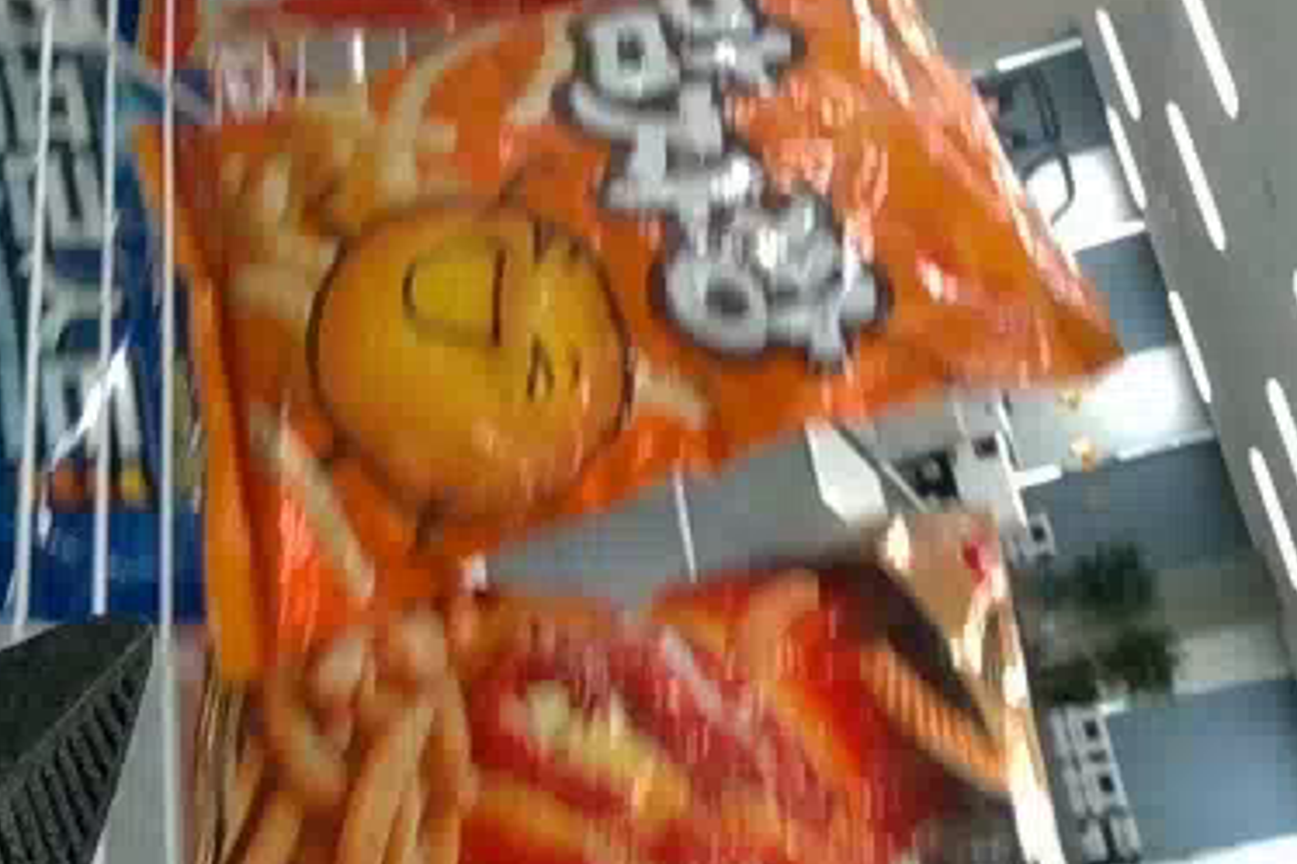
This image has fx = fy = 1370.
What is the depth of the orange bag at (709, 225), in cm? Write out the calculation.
Actual size: about 21.3 cm
Endpoints: (206, 409), (985, 125)
Size in the image = sqrt((985 - 206)^2 + (409 - 125)^2) = 829 px
Distance = focal length * actual size / size in the image = 1370 * 21.3 / 829 = 35.2 cm
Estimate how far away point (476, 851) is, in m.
0.298
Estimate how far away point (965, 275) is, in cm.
33.7
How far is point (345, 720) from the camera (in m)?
0.317
